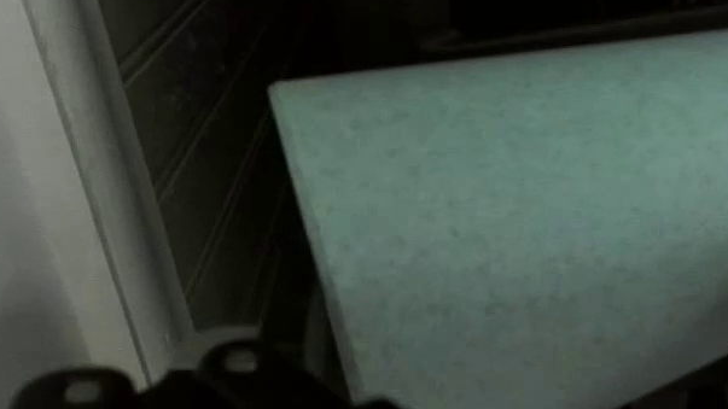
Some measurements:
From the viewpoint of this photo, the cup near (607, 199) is 14.6 cm away.
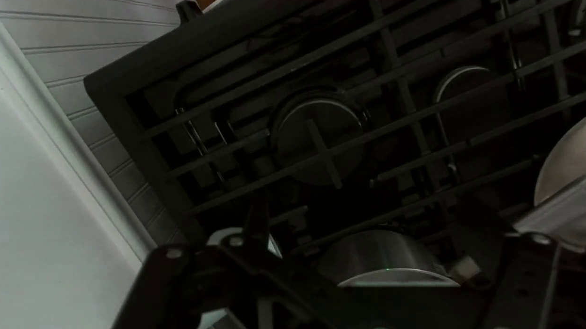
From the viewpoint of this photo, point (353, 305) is 7.7 cm away.
